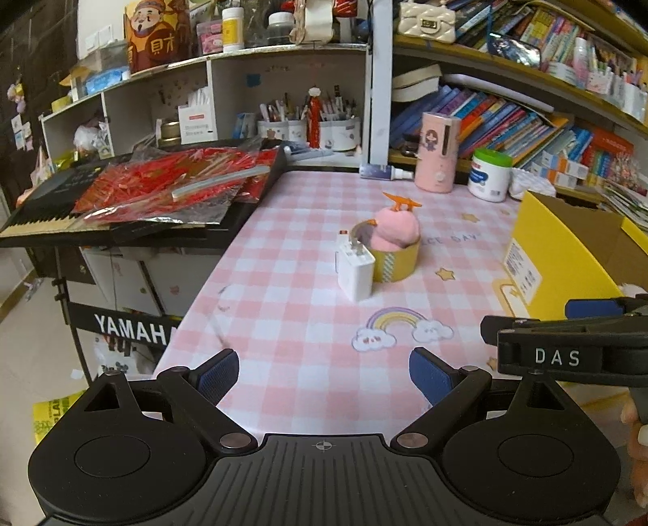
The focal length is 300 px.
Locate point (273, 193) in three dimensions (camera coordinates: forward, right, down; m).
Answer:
(0.582, -0.104, -0.172)

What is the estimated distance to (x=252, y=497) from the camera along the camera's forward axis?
4.3 centimetres

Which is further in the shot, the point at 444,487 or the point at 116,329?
the point at 116,329

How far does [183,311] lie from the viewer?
1.17m

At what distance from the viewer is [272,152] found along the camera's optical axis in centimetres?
58.0

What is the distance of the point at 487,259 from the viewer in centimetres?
40.3

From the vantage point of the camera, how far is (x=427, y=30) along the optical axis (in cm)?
45.1

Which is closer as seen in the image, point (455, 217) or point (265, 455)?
point (265, 455)

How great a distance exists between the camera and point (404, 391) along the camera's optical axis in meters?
0.24

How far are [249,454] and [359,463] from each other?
2.4cm

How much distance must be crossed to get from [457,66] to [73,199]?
41.26 inches

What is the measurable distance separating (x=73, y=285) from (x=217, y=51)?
1.77 metres

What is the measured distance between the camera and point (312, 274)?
37.4 cm

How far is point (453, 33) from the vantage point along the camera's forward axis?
444mm

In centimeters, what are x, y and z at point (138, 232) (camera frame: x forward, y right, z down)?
(43.2, -31.2, -7.7)

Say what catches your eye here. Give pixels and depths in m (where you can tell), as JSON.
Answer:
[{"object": "Yamaha keyboard", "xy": [45, 211]}, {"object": "pink dispenser", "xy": [440, 158], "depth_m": 0.550}, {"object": "spray bottle", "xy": [385, 172], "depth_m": 0.627}, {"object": "yellow tape roll", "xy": [395, 257], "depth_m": 0.341}, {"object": "yellow cardboard box", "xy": [567, 259], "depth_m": 0.241}, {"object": "white charger plug", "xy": [355, 267], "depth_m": 0.307}]

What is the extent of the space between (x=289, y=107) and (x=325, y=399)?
854mm
